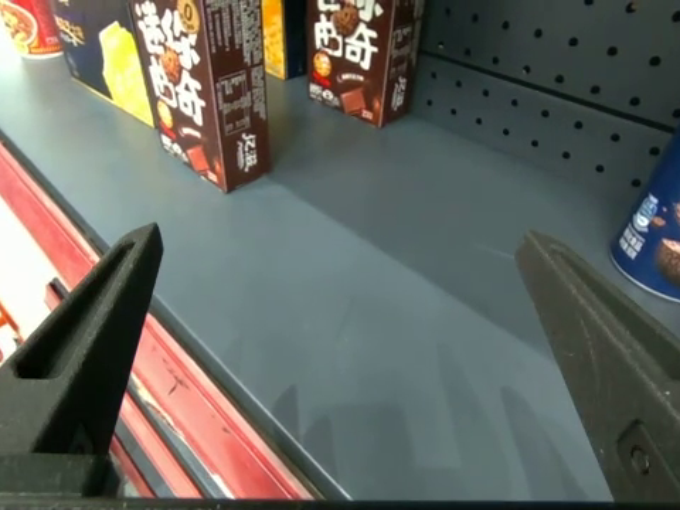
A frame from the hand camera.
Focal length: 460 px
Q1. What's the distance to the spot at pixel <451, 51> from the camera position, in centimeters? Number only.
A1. 38.8

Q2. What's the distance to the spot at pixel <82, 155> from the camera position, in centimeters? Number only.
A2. 36.8

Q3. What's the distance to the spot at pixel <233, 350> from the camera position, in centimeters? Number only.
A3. 24.4

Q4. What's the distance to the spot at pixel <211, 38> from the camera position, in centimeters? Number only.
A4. 26.3

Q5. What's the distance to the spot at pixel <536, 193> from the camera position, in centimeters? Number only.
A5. 35.7

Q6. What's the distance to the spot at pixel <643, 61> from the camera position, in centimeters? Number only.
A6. 30.6

